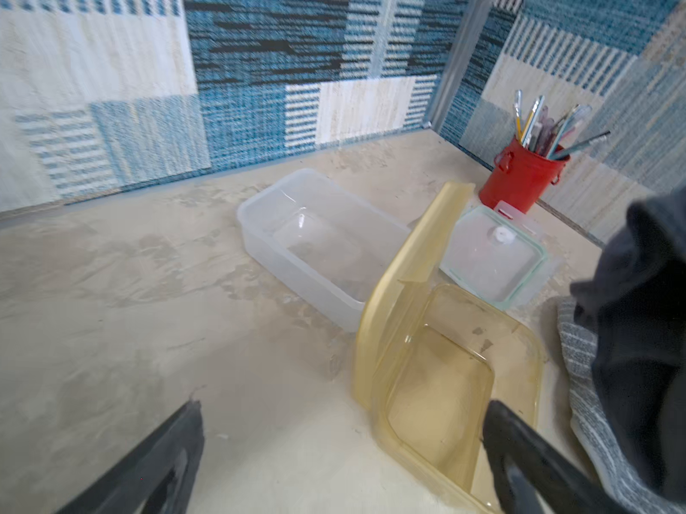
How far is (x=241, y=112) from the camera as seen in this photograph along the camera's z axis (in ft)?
1.511

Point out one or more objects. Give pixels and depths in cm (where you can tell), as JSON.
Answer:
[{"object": "amber box", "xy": [436, 391], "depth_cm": 30.1}, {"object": "clear box", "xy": [316, 240]}]

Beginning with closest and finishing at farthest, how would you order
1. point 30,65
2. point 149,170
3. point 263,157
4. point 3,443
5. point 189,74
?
point 3,443, point 30,65, point 189,74, point 149,170, point 263,157

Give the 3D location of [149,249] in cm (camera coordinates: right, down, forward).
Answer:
(-22.9, -0.8, 34.3)

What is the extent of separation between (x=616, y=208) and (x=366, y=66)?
1.735 feet

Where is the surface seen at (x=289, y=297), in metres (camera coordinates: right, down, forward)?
(-0.063, 0.044, 0.339)

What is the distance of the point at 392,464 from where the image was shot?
0.834 feet

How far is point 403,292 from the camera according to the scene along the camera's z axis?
0.562 ft

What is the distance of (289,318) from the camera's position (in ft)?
1.057

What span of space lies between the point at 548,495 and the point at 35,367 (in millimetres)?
365

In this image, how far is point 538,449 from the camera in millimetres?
72

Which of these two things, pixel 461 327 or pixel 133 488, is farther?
pixel 461 327

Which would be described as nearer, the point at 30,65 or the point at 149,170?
the point at 30,65

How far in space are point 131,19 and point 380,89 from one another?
40.3 centimetres

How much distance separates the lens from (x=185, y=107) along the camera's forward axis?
0.416 m

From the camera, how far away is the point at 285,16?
403 millimetres

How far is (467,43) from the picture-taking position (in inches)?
24.04

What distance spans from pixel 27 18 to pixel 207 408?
40.7 centimetres
